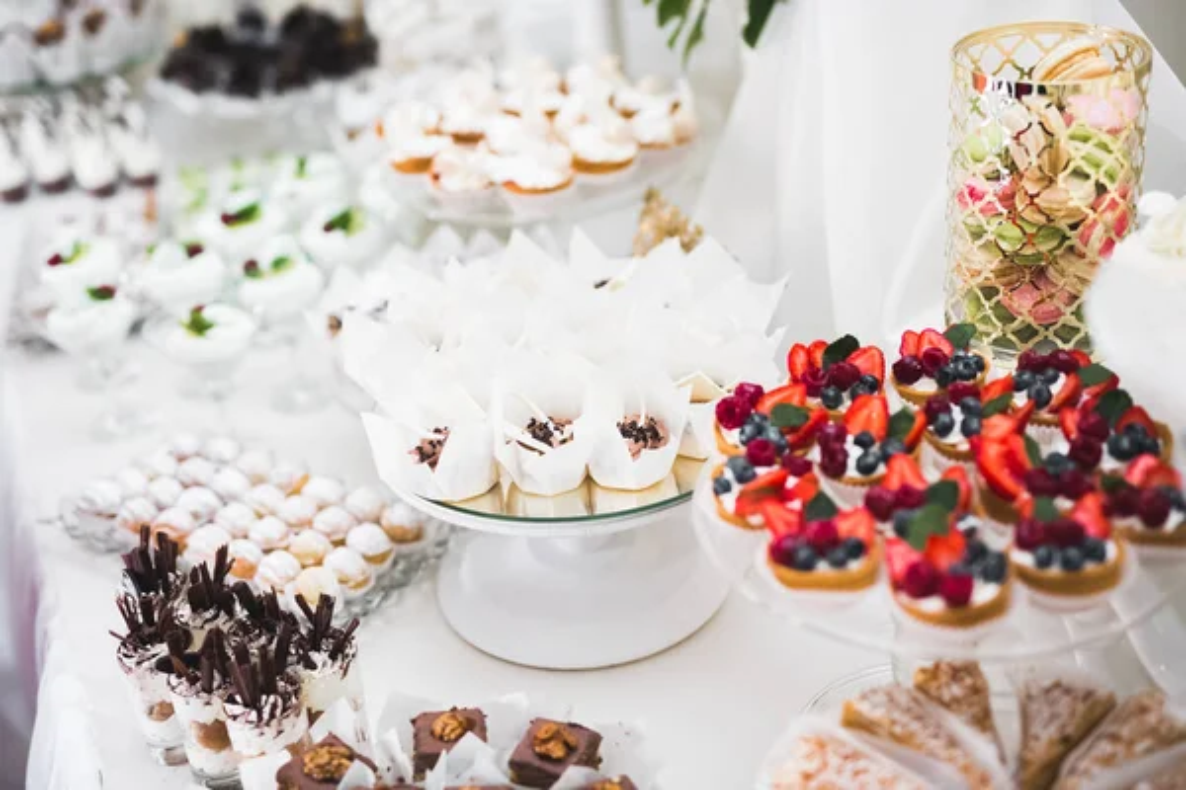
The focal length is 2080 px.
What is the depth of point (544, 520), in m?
1.36
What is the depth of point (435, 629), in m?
1.52
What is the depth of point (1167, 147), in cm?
148.9
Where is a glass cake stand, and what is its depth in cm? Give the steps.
Position in the image: (576, 573)
Edges: (437, 581), (726, 581)
Size in pixels = 726 - 437 = 289 px
Actual size ≈ 20.5 cm
Depth = focal length * actual size / size in pixels = 2080 * 20.5 / 289 = 147.5 cm
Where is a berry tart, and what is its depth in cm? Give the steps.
Position in the image: (945, 565)
Edges: (916, 508), (977, 625)
Size in pixels = sqrt((977 - 916)^2 + (625 - 508)^2) = 132 px
Actual size ≈ 7.2 cm
Depth = focal length * actual size / size in pixels = 2080 * 7.2 / 132 = 113.5 cm
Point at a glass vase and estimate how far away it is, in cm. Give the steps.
Position in the image: (1040, 176)
Edges: (1009, 366), (1068, 22)
Size in pixels = sqrt((1068 - 1009)^2 + (366 - 22)^2) = 349 px
Actual size ≈ 22.7 cm
Depth = focal length * actual size / size in pixels = 2080 * 22.7 / 349 = 135.3 cm
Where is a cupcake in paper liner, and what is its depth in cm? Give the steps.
Position in the image: (542, 425)
Edges: (536, 356), (548, 494)
Size in pixels = sqrt((548 - 536)^2 + (494 - 356)^2) = 139 px
Actual size ≈ 9.6 cm
Depth = focal length * actual size / size in pixels = 2080 * 9.6 / 139 = 143.7 cm
